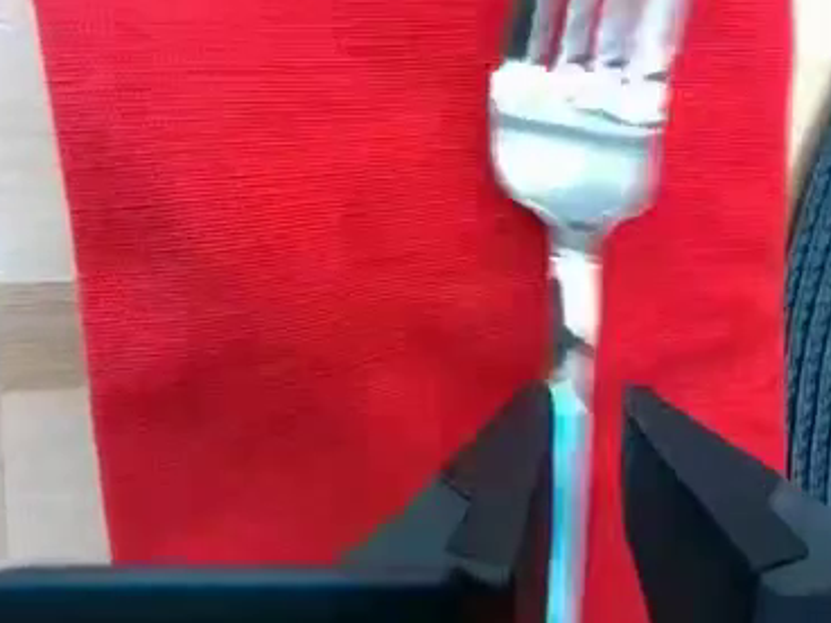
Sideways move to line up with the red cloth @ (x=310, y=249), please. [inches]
1.6 in to the left.
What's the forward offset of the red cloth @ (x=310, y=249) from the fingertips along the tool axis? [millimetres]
~9 mm.
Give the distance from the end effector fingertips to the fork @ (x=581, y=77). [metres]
~0.052 m.
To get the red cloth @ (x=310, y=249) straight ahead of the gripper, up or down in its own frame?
Up.
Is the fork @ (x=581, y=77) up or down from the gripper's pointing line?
Up.
